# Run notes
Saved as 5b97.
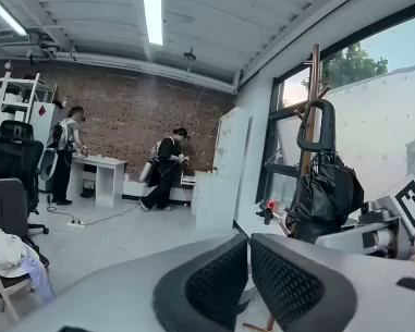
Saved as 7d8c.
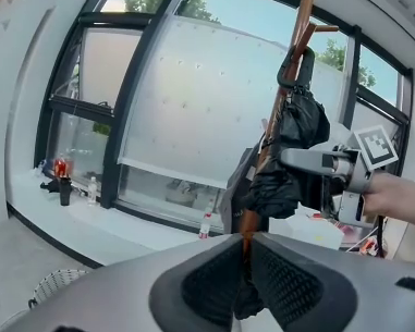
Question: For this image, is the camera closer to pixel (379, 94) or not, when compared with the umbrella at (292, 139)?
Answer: no

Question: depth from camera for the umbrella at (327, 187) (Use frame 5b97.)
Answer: roughly 0.17 metres

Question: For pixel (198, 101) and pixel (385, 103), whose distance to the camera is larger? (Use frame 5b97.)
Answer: pixel (198, 101)

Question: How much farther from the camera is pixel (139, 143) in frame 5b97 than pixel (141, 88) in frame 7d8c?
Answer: 1.96 metres

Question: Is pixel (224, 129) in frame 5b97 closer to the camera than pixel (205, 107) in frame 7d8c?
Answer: no

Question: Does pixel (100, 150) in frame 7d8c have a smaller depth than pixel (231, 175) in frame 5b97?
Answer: yes

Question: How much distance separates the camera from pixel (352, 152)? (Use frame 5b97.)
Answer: roughly 1.06 metres

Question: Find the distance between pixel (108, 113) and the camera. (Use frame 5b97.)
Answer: roughly 2.99 metres

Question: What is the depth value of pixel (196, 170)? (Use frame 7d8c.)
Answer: roughly 1.25 metres

